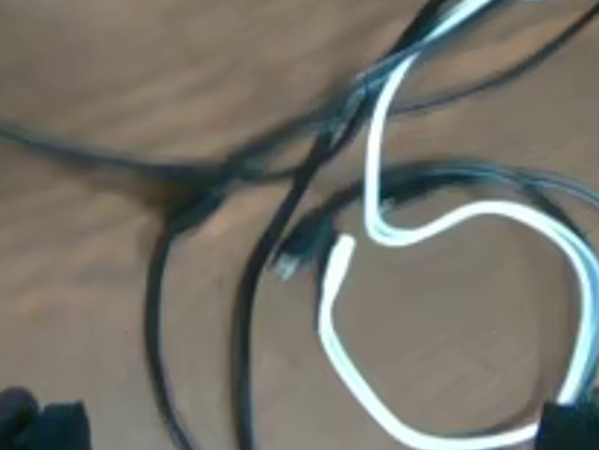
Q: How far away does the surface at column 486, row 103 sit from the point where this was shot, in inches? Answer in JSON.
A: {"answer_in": 17.2}
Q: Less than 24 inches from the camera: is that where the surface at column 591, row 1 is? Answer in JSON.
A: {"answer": true}
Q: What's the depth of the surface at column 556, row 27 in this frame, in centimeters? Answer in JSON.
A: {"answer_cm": 46.1}
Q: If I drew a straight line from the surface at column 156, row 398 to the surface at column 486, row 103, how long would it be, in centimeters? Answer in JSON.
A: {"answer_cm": 19.8}
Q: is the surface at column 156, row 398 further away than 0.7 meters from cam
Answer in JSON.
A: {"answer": false}
